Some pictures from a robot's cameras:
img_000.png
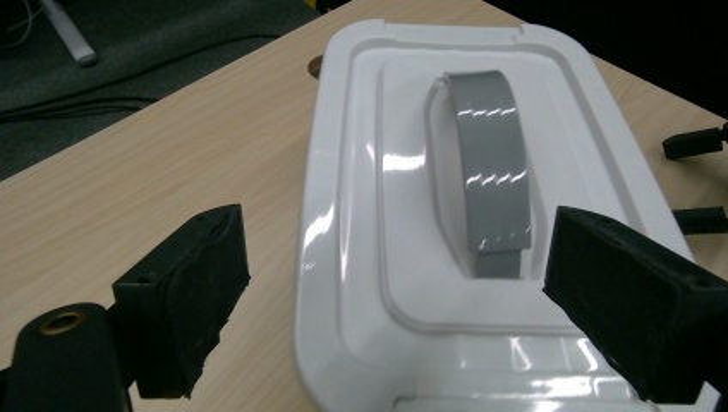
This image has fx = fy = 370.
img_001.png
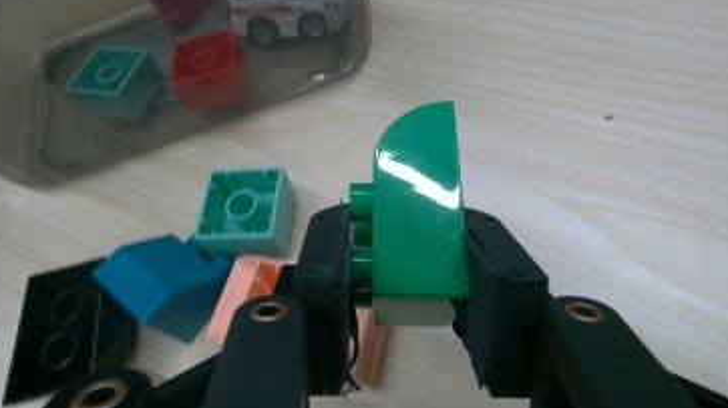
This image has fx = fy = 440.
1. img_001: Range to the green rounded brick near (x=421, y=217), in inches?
3.6 inches
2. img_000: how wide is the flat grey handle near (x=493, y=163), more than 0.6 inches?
Yes
